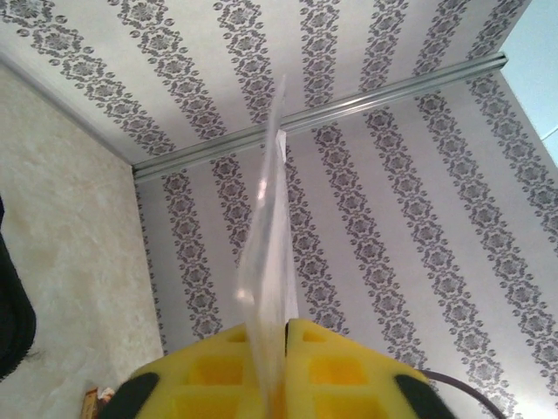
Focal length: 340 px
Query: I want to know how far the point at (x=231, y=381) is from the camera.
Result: 0.07 m
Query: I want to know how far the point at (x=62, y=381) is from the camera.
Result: 0.41 m
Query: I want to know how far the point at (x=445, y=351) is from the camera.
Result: 0.70 m
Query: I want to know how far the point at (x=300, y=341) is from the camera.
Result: 0.08 m
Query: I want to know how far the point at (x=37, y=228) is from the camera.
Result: 0.44 m
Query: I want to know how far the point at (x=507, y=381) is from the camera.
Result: 0.68 m
